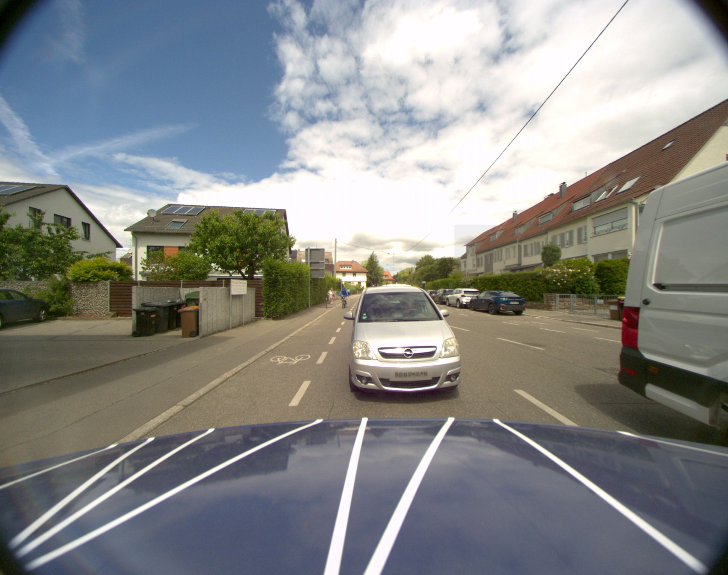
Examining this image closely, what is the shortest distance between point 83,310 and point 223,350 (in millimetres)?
11705

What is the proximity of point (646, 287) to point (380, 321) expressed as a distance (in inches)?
151

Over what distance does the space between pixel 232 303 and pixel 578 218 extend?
92.7 feet

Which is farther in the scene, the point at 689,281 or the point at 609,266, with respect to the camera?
the point at 609,266

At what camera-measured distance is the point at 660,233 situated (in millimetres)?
2448

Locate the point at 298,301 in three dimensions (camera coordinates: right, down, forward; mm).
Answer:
(-3975, 648, 15305)

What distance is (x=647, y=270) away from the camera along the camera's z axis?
2535mm

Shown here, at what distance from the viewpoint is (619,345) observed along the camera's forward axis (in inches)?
108

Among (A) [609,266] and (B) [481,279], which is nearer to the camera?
(A) [609,266]

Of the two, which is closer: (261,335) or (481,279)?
(261,335)

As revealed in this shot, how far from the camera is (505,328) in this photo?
35.1ft

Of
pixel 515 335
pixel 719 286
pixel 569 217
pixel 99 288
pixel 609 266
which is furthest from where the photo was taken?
pixel 569 217

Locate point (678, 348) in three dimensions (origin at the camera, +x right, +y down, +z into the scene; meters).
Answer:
(2.71, 0.50, 2.21)

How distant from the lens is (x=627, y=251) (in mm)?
2743

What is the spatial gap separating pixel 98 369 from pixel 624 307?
8.83 metres

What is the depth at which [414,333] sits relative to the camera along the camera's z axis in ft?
12.6

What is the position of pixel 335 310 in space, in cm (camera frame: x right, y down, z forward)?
(-231, 156, 1968)

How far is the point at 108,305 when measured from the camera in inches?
503

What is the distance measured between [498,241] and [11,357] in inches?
1861

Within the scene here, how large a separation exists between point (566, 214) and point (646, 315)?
30.5 m

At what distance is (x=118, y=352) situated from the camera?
6746 mm

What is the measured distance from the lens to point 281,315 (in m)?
13.0

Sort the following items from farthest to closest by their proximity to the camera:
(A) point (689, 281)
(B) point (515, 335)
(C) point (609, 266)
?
(B) point (515, 335)
(C) point (609, 266)
(A) point (689, 281)
